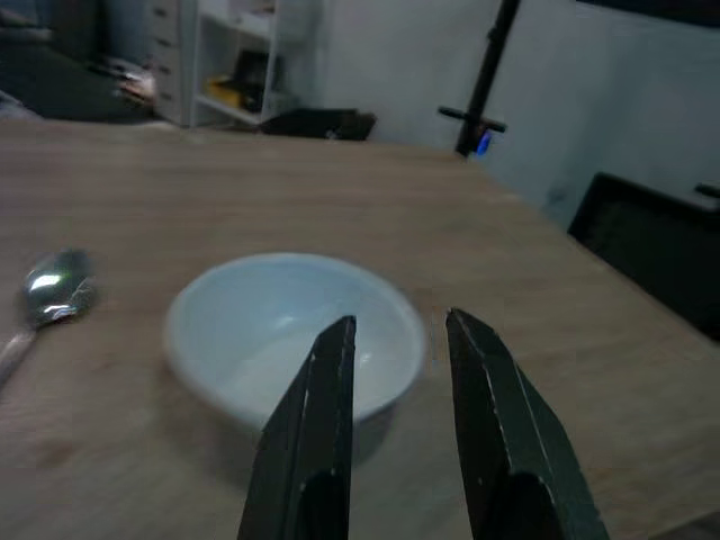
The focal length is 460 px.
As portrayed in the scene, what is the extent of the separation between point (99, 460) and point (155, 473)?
26mm

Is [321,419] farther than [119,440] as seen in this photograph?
No

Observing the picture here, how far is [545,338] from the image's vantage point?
37.8cm

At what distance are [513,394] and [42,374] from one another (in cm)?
25.8

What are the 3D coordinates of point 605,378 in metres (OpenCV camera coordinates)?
(0.176, 0.077, 0.350)

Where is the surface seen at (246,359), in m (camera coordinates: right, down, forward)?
(-0.068, 0.048, 0.261)

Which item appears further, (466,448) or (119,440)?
(119,440)

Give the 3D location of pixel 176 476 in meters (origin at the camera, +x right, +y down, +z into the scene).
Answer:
(-0.088, 0.092, 0.212)

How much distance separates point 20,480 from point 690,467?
0.357 metres

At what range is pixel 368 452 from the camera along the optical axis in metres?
0.244

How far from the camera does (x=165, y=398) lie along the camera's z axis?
246 millimetres

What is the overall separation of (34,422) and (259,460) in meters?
0.208

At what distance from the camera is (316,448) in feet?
0.224

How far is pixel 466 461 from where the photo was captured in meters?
0.079

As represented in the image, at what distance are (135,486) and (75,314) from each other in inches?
5.13

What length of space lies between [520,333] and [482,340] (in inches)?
11.88

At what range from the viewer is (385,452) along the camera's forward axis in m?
0.246

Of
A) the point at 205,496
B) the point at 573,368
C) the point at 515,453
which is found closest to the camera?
the point at 515,453

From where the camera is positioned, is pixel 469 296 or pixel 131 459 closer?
pixel 131 459

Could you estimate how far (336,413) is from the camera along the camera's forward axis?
2.92 inches

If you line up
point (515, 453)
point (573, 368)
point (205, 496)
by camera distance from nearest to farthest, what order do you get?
point (515, 453), point (205, 496), point (573, 368)

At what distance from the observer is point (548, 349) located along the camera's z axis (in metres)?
0.365

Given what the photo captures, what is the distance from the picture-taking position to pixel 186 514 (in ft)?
0.653
